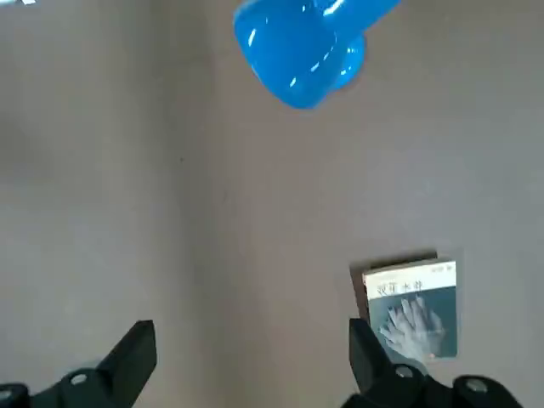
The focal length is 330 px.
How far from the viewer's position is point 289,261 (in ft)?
2.027

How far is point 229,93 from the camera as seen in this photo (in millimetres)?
572

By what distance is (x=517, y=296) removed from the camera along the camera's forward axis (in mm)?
630

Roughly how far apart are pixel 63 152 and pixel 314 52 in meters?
0.521

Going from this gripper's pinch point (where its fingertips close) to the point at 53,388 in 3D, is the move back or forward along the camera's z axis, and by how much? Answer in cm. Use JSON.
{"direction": "back", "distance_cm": 6.1}

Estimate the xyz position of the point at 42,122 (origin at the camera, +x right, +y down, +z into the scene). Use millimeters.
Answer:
(-409, -146, 577)

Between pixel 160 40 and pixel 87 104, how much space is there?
0.170 m

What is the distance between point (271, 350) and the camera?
644 mm

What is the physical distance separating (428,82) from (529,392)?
64.2cm

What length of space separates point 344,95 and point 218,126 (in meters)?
0.228

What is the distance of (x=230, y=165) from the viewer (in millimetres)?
591

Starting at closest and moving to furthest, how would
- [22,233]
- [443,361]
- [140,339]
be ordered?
[140,339]
[22,233]
[443,361]

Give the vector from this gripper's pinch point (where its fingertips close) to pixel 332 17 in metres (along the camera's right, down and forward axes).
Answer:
(0.055, -0.202, 0.101)

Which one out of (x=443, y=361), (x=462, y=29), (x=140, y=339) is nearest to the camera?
(x=140, y=339)

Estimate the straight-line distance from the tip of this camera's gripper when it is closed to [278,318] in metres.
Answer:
0.506

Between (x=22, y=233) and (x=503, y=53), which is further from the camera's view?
(x=22, y=233)

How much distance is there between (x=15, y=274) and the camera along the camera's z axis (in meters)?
0.615

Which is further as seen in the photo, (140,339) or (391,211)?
(391,211)

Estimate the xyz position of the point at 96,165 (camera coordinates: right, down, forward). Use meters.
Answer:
(-0.318, -0.072, 0.589)

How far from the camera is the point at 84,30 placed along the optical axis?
55.5cm

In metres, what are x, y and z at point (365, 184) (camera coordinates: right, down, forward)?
(0.167, -0.037, 0.597)

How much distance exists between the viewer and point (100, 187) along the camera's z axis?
59.4 centimetres

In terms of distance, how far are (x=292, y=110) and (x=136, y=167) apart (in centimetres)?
29.7

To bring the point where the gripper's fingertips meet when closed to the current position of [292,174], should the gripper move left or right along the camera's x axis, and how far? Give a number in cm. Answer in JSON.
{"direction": "right", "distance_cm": 4.4}

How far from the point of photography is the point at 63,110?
1.884 feet

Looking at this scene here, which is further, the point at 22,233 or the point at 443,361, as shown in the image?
the point at 443,361

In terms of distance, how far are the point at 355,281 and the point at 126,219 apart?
0.444 metres
